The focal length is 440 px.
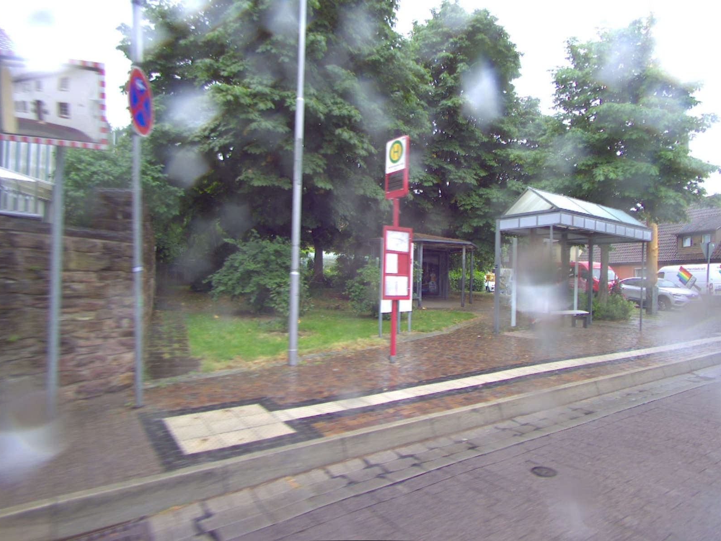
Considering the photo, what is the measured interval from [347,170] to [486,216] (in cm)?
930

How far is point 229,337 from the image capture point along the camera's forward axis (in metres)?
7.64

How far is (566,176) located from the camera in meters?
13.8

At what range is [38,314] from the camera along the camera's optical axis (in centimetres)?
411

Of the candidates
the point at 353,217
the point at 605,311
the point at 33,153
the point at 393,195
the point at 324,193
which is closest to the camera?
the point at 33,153

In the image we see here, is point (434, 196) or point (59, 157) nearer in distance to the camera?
point (59, 157)

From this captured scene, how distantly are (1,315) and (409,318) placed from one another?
29.2ft

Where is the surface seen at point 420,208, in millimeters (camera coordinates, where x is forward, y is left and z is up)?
(25190, -3402, 3404)

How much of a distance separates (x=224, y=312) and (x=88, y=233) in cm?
535

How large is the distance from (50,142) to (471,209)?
1884 cm

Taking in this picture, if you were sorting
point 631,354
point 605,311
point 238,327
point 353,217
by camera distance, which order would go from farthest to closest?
point 353,217
point 605,311
point 238,327
point 631,354

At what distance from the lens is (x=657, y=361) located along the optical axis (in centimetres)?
710

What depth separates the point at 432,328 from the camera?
989 centimetres

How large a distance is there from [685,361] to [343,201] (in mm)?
14816

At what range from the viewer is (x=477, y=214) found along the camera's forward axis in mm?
20393

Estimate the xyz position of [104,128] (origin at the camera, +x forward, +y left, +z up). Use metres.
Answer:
(3.99, 2.28, 1.22)

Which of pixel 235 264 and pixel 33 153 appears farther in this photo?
pixel 235 264

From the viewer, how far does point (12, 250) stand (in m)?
3.98

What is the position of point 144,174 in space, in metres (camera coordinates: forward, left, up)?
(11.48, 5.55, 2.38)

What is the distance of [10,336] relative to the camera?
3901 millimetres

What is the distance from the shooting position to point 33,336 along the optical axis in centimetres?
408

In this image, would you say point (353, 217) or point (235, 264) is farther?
point (353, 217)

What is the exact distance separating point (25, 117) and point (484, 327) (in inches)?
360
